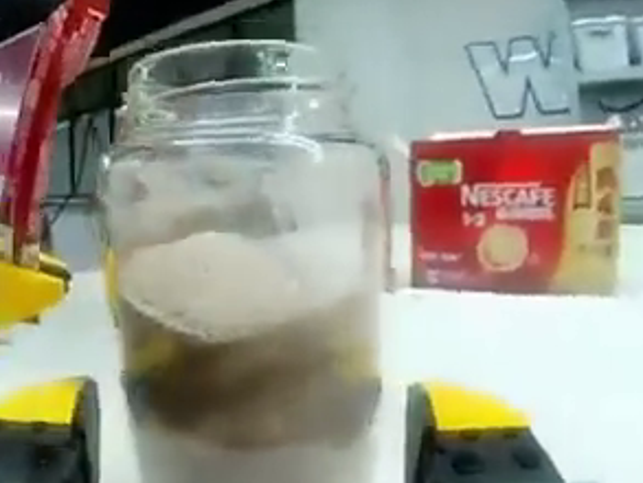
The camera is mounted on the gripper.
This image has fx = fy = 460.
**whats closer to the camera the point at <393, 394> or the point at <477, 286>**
The point at <393, 394>

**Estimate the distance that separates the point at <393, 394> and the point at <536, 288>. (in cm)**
26.8 cm

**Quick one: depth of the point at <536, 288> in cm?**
46.7 cm

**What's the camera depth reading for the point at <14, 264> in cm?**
14.4 cm

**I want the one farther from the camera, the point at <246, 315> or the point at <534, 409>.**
The point at <534, 409>

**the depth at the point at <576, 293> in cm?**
43.0 cm

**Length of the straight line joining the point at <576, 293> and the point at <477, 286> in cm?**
11.5 cm

